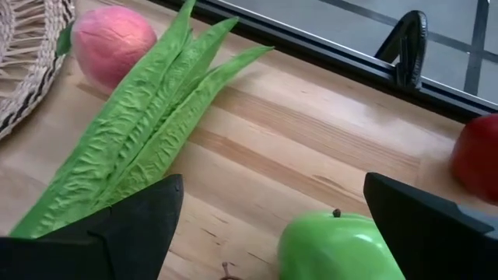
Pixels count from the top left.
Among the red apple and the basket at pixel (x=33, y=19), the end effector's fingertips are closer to the red apple.
